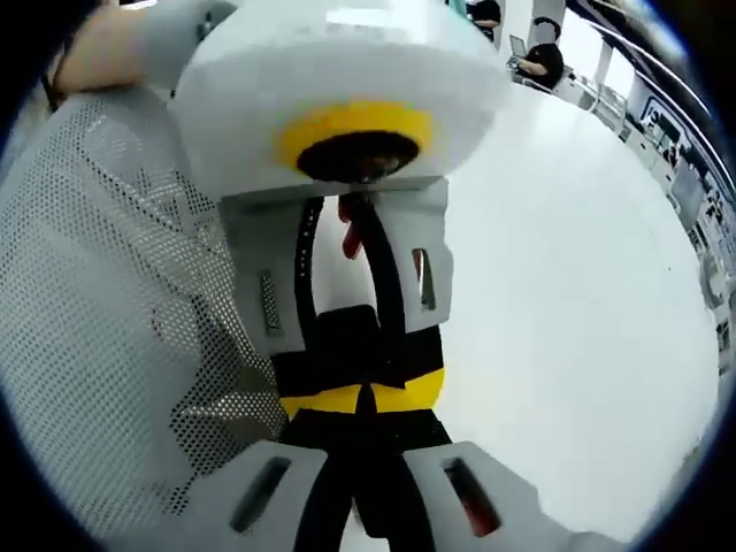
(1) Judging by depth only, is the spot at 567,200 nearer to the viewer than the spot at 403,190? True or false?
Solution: false
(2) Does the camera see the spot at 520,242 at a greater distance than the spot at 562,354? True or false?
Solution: true
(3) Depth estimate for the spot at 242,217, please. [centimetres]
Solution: 7.5 cm
